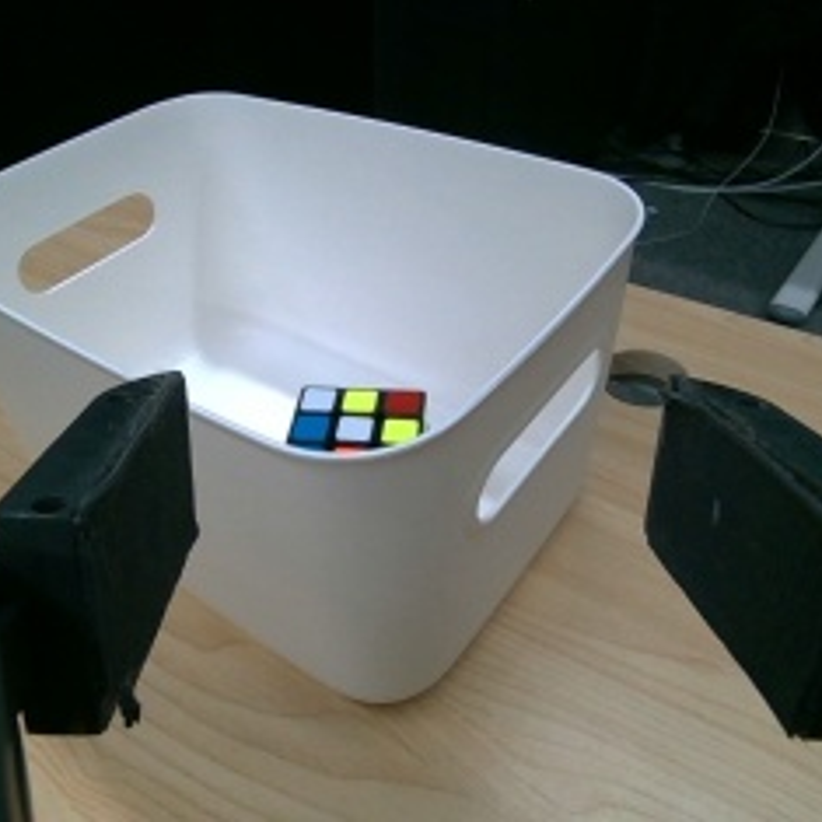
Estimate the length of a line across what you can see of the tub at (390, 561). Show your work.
True span ≈ 23.0 cm
Opposite edges: (191, 590), (300, 105)
Span in the image = √((300 - 191)² + (590 - 105)²) = 497 px
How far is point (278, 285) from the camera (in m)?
0.444
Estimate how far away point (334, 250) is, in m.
0.402
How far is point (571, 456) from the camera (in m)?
0.303
